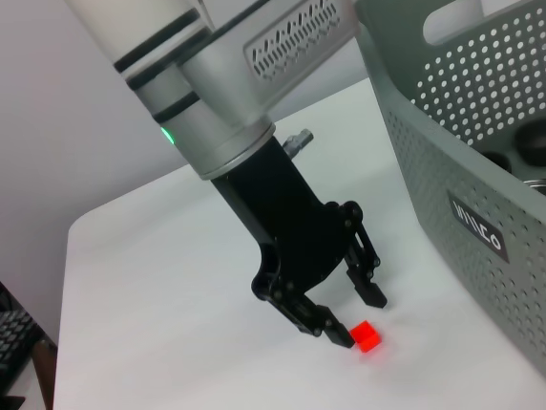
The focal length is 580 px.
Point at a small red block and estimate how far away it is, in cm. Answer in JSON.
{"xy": [365, 336], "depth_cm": 40.0}
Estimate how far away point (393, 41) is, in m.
0.431
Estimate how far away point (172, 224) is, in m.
0.637
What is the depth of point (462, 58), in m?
0.458
